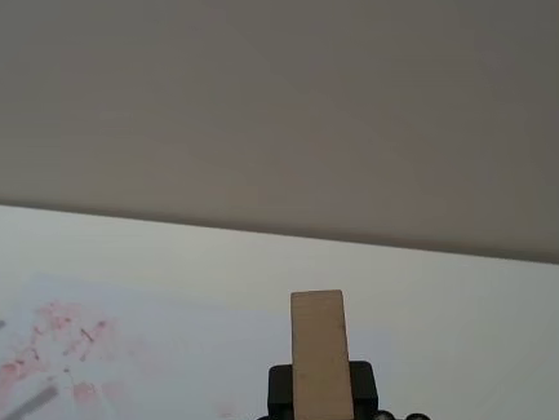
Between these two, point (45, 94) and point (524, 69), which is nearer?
point (524, 69)

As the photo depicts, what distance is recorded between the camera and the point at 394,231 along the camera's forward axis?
16.23 inches

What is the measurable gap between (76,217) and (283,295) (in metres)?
0.216

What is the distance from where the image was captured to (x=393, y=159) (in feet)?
1.230

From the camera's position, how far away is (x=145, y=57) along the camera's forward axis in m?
0.373

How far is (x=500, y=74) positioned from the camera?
1.050 ft

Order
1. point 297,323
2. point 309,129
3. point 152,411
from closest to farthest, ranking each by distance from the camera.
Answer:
point 297,323 → point 152,411 → point 309,129

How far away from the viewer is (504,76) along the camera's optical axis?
32.0cm

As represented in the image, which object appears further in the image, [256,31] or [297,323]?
[256,31]

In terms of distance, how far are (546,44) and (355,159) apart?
0.476ft

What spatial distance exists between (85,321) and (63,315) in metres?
0.019

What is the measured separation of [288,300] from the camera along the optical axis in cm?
35.8

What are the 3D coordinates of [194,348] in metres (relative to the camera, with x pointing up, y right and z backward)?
(-0.092, -0.056, -0.335)

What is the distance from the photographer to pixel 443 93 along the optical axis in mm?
336

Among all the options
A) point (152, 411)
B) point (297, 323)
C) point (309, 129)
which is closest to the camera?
point (297, 323)

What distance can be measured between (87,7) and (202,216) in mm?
179

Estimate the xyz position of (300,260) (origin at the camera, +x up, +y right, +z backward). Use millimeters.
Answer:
(-39, 16, -389)

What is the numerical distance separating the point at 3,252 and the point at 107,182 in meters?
0.101

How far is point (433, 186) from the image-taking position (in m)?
0.380

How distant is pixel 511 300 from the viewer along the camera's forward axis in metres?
0.336

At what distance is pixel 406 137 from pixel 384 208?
6.5 cm

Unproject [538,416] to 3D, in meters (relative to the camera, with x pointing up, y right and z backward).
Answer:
(-0.118, 0.148, -0.271)
